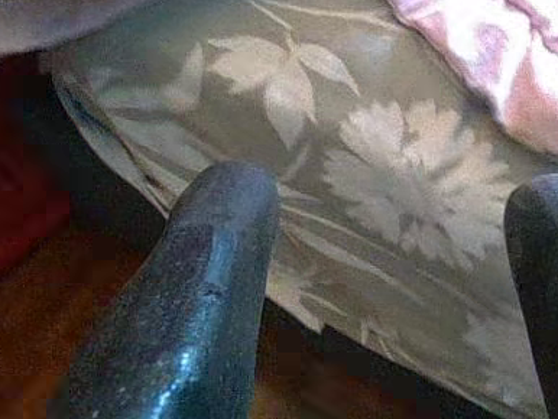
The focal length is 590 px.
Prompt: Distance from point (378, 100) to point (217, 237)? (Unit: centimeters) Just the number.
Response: 23

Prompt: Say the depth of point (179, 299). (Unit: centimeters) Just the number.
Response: 6

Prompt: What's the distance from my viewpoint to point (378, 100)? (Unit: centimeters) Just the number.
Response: 29

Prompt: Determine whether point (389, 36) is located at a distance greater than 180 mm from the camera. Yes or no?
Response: Yes.

